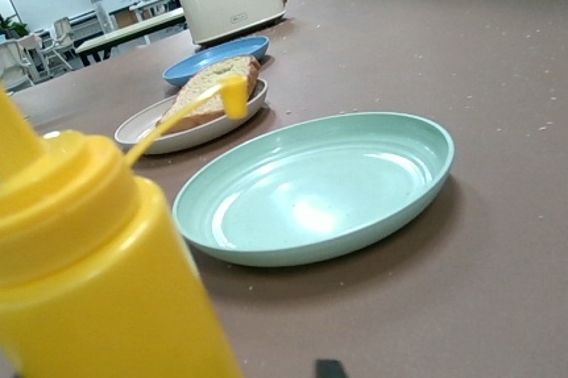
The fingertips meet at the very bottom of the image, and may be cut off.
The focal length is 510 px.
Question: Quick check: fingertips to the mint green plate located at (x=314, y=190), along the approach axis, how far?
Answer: 22.1 cm

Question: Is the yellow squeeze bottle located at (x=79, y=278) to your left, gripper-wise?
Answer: yes

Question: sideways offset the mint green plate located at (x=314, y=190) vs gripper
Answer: 8.1 cm right

